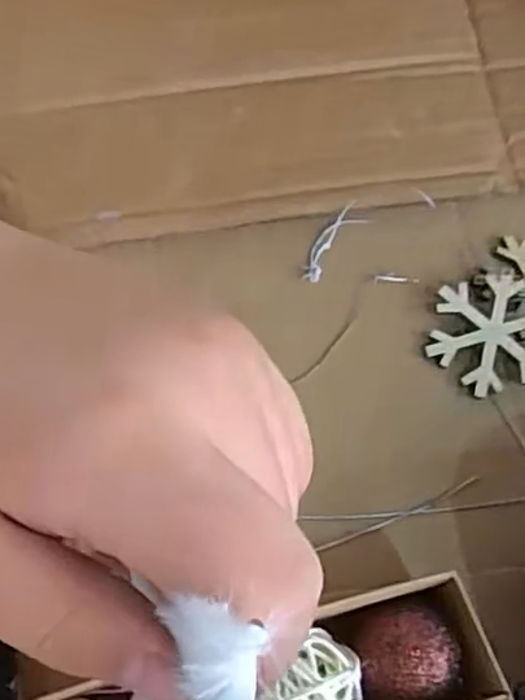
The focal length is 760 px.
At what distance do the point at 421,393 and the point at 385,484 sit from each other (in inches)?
1.74

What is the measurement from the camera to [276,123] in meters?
0.374

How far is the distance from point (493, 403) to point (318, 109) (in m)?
0.159

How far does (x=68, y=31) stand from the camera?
0.370 m

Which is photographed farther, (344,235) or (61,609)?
(344,235)

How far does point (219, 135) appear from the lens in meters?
0.371

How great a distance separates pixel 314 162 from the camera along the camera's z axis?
1.217ft

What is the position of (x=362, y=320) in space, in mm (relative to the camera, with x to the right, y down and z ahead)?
(43, -11, 349)

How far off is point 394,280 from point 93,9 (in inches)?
7.42

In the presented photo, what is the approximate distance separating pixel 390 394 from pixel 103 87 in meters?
0.194

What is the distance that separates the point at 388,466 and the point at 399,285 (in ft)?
0.279

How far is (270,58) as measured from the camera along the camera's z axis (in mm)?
386

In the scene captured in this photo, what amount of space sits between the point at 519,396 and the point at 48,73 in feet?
0.844

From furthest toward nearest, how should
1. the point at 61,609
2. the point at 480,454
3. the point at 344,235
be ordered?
1. the point at 344,235
2. the point at 480,454
3. the point at 61,609

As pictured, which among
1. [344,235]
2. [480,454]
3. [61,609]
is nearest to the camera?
[61,609]

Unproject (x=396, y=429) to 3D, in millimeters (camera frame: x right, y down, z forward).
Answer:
(55, 36, 328)

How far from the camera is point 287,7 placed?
0.394m

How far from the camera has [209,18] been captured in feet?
1.255

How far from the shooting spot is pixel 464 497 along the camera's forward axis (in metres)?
0.317

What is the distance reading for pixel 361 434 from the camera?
0.325m

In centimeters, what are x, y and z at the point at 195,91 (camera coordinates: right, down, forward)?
(-3.4, -11.8, 37.8)
